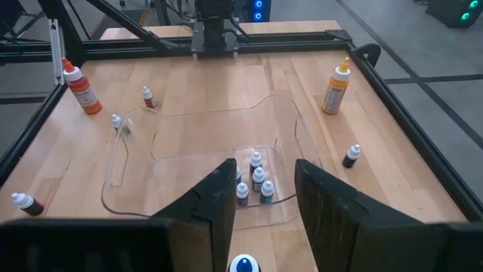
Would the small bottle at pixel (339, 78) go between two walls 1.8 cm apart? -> no
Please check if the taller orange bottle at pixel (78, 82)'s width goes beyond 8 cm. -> no
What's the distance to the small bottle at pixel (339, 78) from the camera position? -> Somewhere near 45.3 cm.
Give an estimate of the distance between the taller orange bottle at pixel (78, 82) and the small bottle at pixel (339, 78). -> They're about 48.7 cm apart.
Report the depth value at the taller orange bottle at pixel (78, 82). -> Maybe 45.3 cm.
